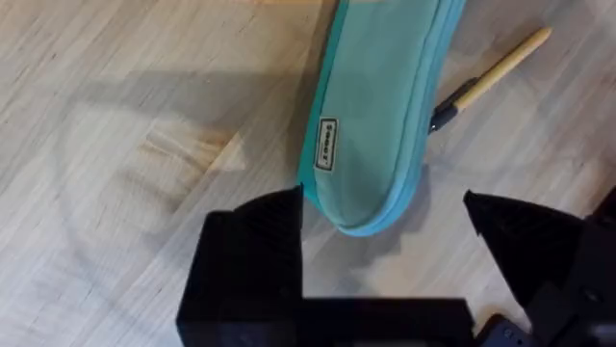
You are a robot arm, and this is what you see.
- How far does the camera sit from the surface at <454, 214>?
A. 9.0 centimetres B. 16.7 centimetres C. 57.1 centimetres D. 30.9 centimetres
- D. 30.9 centimetres
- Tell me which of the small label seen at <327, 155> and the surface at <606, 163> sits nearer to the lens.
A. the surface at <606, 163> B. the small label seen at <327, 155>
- B. the small label seen at <327, 155>
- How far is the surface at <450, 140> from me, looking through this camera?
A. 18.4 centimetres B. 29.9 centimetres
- B. 29.9 centimetres
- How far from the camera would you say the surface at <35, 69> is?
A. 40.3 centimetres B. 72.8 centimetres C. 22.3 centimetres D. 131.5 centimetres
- C. 22.3 centimetres
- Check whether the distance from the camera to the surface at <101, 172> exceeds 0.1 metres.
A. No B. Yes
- B. Yes
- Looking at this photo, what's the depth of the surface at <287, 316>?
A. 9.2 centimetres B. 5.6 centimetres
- A. 9.2 centimetres
